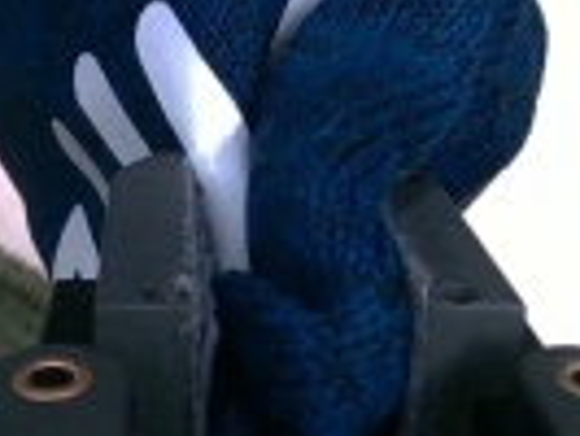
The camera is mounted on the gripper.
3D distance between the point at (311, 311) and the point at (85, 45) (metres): 0.056
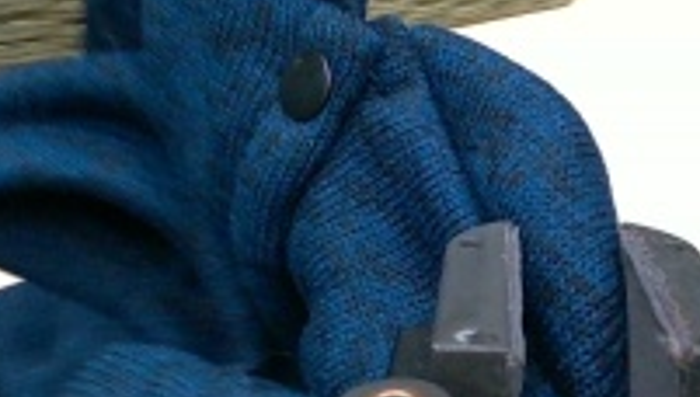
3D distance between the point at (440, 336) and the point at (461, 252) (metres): 0.019
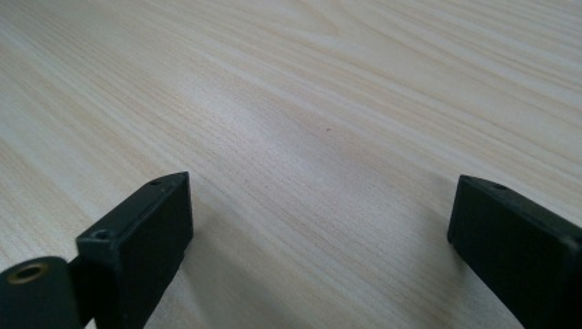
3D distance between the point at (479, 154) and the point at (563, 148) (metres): 0.034
